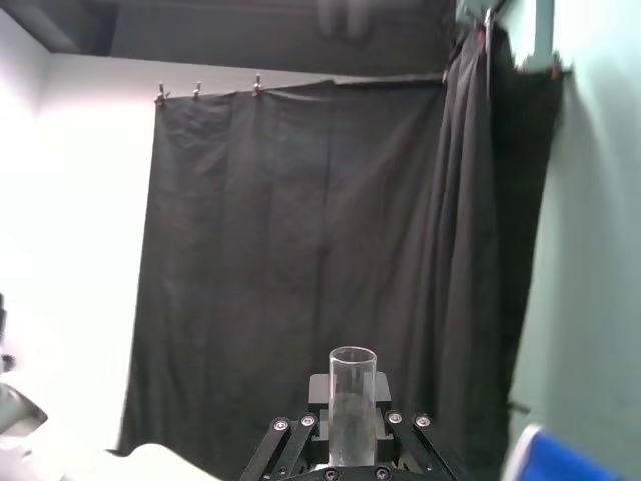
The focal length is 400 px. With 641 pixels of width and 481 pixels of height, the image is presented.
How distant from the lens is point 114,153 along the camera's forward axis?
7.100ft

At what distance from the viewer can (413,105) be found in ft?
4.290

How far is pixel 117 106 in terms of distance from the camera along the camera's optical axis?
2.222 meters

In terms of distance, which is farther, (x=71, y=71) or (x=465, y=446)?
(x=71, y=71)

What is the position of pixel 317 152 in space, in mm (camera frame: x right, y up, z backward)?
(-22, 320, -1343)

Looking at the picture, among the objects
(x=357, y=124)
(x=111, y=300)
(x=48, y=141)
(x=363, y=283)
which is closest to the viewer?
(x=363, y=283)

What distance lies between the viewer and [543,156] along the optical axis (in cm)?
120.3

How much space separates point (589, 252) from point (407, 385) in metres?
0.582

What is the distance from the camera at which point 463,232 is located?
0.955 m

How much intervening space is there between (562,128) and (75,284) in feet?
7.576

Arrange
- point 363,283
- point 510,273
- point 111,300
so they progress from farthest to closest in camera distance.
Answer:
point 111,300, point 363,283, point 510,273

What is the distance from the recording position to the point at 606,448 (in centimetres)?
86.5

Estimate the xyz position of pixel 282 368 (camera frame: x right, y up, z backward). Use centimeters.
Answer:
(-13.2, -38.4, -124.7)

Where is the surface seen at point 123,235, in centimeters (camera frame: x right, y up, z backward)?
(-105.7, 5.7, -206.6)

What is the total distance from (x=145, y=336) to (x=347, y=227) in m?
0.771

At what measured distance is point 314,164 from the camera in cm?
133.6

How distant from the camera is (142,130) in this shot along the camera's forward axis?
2.149 meters

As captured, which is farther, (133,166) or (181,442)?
(133,166)

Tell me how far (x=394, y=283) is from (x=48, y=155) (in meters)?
2.188

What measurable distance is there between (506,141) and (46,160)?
2.412 meters

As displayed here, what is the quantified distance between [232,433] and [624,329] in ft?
3.635

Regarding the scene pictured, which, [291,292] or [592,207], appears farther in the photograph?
[291,292]

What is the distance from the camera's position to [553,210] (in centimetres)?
119.2
